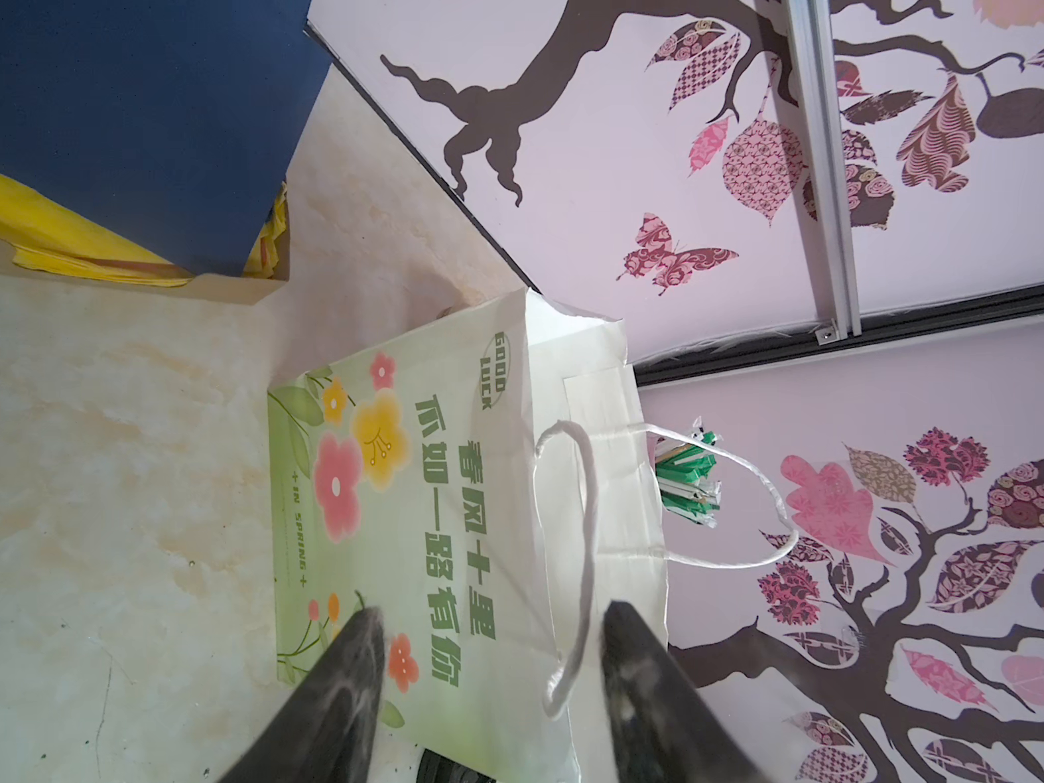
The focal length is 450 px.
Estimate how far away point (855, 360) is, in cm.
76.9
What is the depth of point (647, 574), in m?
0.267
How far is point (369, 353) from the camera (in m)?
0.276
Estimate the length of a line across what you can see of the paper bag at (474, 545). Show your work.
True size ≈ 28.1 cm
Edges: (274, 553), (662, 538)
Size in the image = √((662 − 274)² + (553 − 538)²) = 388 px
